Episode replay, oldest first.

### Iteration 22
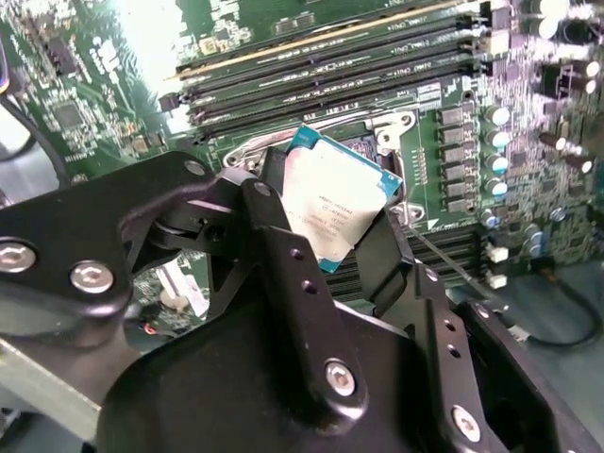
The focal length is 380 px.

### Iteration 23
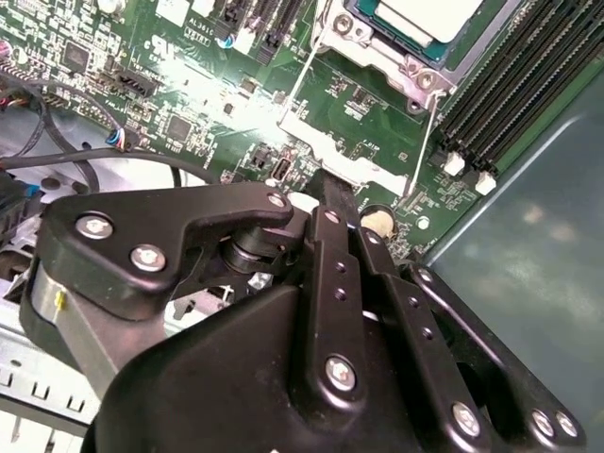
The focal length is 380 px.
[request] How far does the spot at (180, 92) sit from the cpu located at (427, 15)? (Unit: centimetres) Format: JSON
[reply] {"value_cm": 12.3}
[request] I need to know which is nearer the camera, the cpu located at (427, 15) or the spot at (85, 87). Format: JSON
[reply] {"value": "cpu located at (427, 15)"}
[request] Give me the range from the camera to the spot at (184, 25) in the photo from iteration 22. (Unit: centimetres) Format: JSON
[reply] {"value_cm": 17.2}
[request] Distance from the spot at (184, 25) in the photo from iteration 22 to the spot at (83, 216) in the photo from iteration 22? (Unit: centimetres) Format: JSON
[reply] {"value_cm": 13.4}
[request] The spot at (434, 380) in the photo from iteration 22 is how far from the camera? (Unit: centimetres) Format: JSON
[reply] {"value_cm": 7.6}
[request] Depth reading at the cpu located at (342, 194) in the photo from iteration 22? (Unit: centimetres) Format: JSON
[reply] {"value_cm": 15.2}
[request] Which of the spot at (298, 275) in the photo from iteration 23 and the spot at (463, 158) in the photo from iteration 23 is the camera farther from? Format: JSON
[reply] {"value": "spot at (463, 158) in the photo from iteration 23"}
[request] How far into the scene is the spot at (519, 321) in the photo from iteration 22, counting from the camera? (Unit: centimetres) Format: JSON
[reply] {"value_cm": 21.6}
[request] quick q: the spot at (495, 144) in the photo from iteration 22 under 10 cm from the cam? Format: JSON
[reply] {"value": false}
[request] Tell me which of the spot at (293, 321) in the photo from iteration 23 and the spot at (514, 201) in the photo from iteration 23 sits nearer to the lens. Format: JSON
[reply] {"value": "spot at (293, 321) in the photo from iteration 23"}
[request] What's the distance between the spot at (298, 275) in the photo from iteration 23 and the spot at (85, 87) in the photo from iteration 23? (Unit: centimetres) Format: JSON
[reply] {"value_cm": 16.8}
